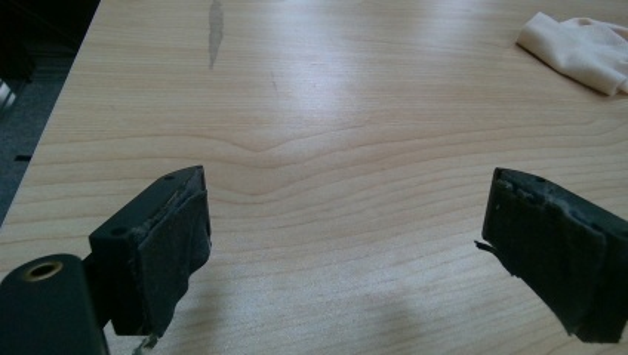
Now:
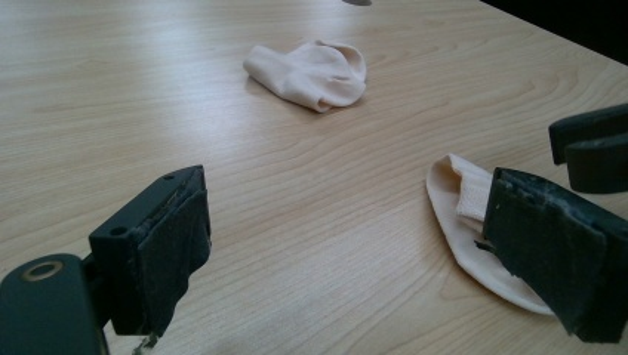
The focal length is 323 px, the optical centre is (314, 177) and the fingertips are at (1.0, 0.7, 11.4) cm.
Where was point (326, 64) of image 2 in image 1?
[607, 45]
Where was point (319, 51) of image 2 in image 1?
[601, 30]
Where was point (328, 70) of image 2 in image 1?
[615, 52]
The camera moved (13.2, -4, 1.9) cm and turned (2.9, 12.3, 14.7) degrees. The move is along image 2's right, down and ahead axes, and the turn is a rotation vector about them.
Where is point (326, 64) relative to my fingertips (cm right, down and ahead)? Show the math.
In image 1: (607, 45)
Lens distortion: small
With the camera's turn undone = (607, 45) rotated by (-2.9, -12.3, -14.7) degrees = (464, 29)
Parallax in x = 464 - 326 = 138 px
Pixels from centre = 464 - 314 = 150 px
Depth = (focal length * move right - pixels from centre * move ahead) / parallax = (323 * 13.2 - 150 * 1.9) / 138 = (4263.6 - 285) / 138 = 3978.6 / 138 = 28.8 cm
Right of the camera = (x - centre x) * depth / focal length = (326 - 314) * 28.8 / 323 = 1.1 cm
Down from the camera = (y - centre y) * depth / focal length = (64 - 177) * 28.8 / 323 = -10.1 cm
Offset = (right, down, depth) - fingertips = (1.1, -10.1, 28.8) - (1.0, 0.7, 11.4) = (0.1, -10.8, 17.4) cm
Between the fingers? no
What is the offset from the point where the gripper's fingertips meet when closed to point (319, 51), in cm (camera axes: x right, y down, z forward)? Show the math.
In image 1: (601, 30)
Lens distortion: small
With the camera's turn undone = (601, 30) rotated by (-2.9, -12.3, -14.7) degrees = (456, 18)
Parallax in x = 456 - 319 = 137 px
Pixels from centre = 456 - 314 = 142 px
Depth = (focal length * move right - pixels from centre * move ahead) / parallax = (323 * 13.2 - 142 * 1.9) / 137 = (4263.6 - 269.8) / 137 = 3993.8 / 137 = 29.2 cm
Right of the camera ≈ 0.5 cm
Down from the camera ≈ -11.5 cm
Offset = (right, down, depth) - fingertips = (0.5, -11.5, 29.2) - (1.0, 0.7, 11.4) = (-0.5, -12.2, 17.8) cm
Between the fingers? no
